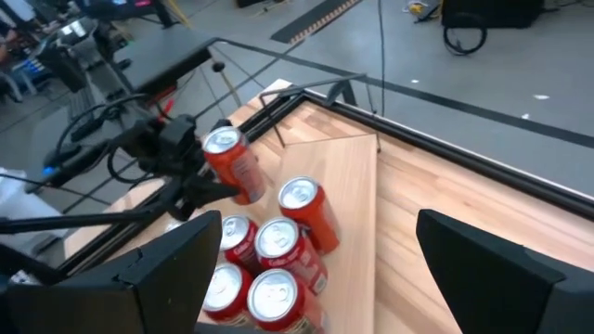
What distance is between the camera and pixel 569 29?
1898mm

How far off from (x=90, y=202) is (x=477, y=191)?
9.004ft

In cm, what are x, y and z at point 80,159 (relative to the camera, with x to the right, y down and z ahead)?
(-68.8, -3.1, 96.0)

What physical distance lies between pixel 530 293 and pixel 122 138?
1.629 ft

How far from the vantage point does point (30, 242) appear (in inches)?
84.61

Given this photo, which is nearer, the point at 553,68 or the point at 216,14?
the point at 553,68

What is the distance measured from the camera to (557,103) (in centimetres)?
155.8

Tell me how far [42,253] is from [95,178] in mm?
697

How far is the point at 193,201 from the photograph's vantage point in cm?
46.5

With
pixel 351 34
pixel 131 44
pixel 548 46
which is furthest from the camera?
pixel 351 34

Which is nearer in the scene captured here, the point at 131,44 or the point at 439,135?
the point at 131,44

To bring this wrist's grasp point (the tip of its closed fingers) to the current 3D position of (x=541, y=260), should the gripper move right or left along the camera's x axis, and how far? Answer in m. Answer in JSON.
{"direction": "right", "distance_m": 0.045}

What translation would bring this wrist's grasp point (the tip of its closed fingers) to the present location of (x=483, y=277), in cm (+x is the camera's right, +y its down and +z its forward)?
(3.7, 0.9, -3.4)

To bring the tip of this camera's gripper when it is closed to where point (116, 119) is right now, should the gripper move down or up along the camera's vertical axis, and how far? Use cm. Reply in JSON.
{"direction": "up", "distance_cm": 9.5}

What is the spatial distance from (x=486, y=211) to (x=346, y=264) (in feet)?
0.770

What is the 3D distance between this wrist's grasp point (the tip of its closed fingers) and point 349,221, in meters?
0.390

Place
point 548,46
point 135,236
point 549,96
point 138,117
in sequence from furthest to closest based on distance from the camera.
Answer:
point 548,46 → point 549,96 → point 135,236 → point 138,117

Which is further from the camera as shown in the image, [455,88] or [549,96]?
[455,88]

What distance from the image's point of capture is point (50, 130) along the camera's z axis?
46.04 inches

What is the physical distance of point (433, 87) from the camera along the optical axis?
1.966 metres

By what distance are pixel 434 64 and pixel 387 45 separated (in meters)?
0.524

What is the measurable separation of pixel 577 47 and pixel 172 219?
237.6cm

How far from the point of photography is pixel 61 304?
0.139ft

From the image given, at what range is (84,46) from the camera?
522 mm

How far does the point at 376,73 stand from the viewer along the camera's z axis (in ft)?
7.527

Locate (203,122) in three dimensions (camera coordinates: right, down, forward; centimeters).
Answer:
(-79.5, -39.9, 262.4)

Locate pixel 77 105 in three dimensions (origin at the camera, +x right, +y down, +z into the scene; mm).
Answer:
(-891, -260, 1225)
